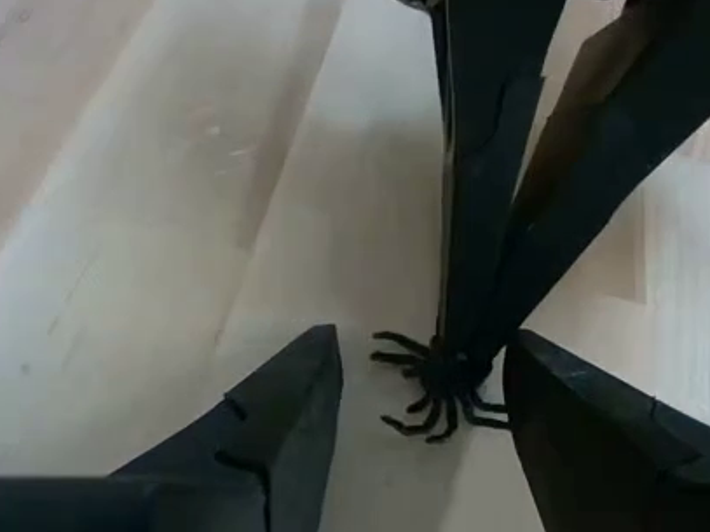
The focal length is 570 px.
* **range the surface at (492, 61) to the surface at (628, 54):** 2 centimetres.
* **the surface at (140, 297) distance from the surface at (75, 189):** 3 centimetres.
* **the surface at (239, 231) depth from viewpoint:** 12 centimetres.
